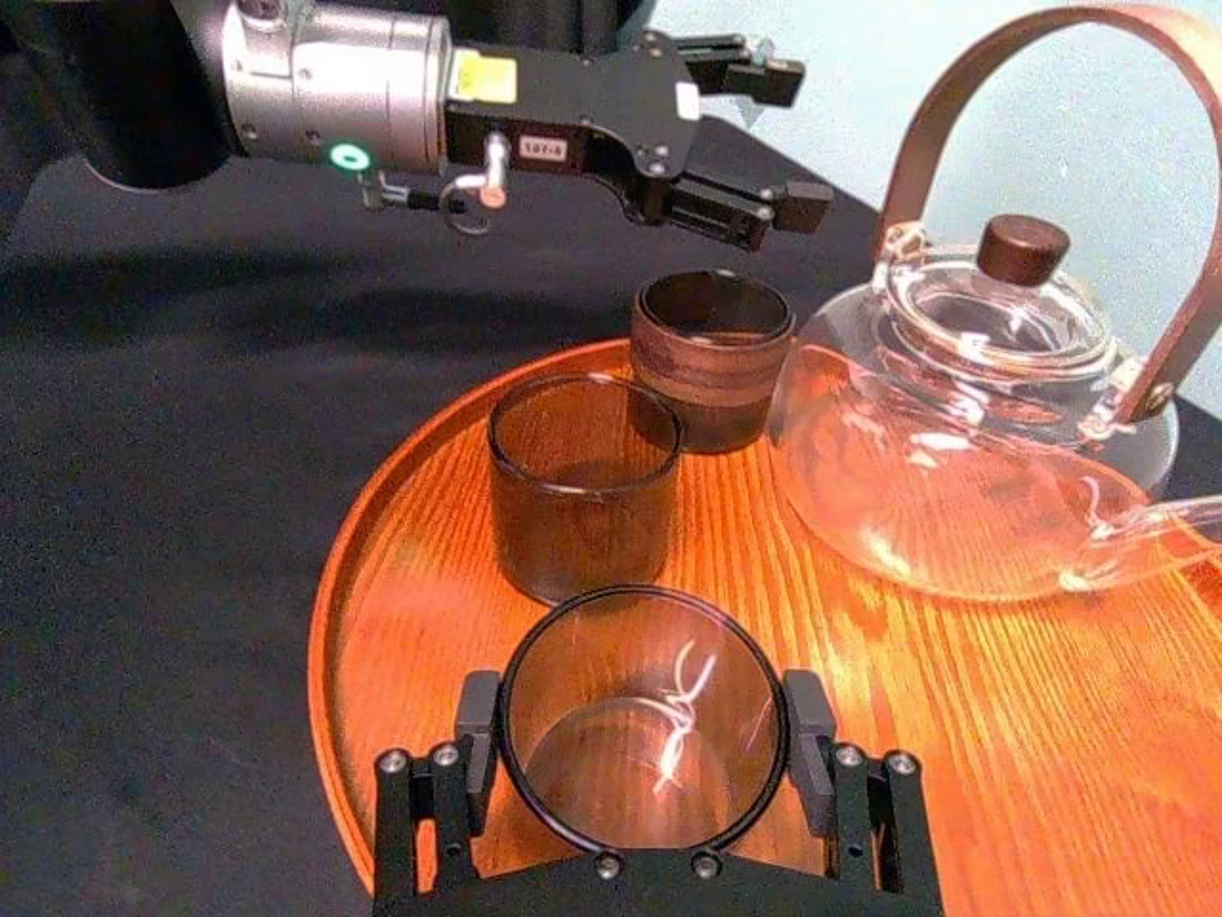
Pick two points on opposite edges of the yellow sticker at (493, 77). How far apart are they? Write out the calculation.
Physical size ≈ 2.5 cm
Edge pixels: (453, 74), (515, 79)
Apparent size = sqrt((515 - 453)^2 + (79 - 74)^2) = 62 px
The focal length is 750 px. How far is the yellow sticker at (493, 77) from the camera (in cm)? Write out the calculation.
Depth = focal length * physical size / apparent size = 750 * 2.5 / 62 = 30.2 cm
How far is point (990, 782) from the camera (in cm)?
22.7
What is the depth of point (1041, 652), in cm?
26.4
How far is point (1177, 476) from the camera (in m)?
0.344
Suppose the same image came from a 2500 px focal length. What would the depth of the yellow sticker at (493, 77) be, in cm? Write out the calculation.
Depth = focal length * physical size / apparent size = 2500 * 2.5 / 62 = 100.8 cm
